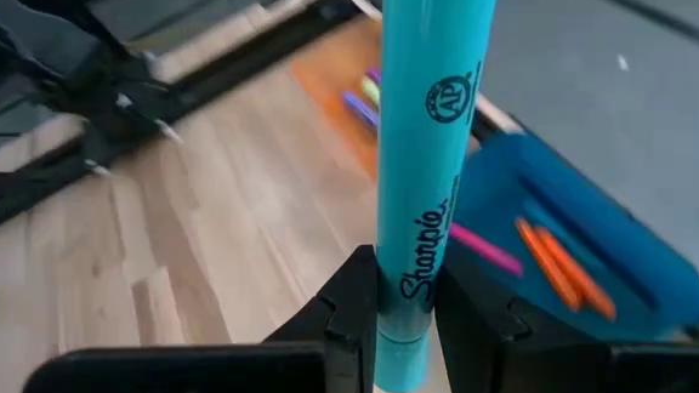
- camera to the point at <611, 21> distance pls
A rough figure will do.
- About 1520 millimeters
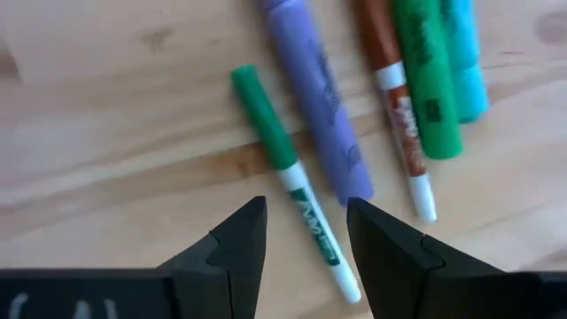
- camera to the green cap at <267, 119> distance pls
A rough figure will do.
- About 126 millimeters
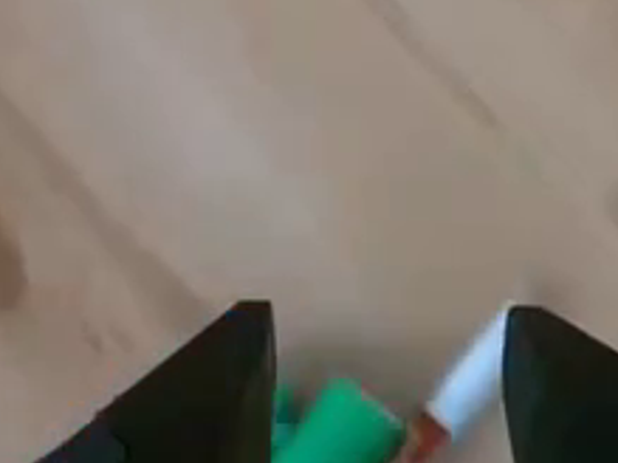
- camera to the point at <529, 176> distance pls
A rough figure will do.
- About 214 millimeters
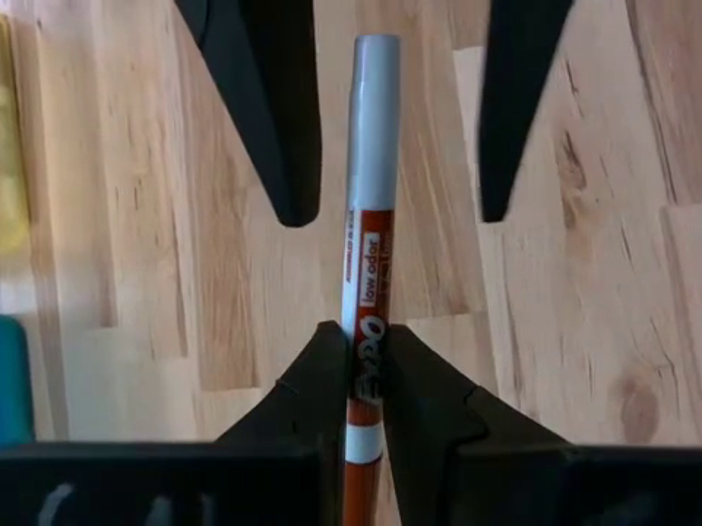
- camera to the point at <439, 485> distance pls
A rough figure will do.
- About 64 millimeters
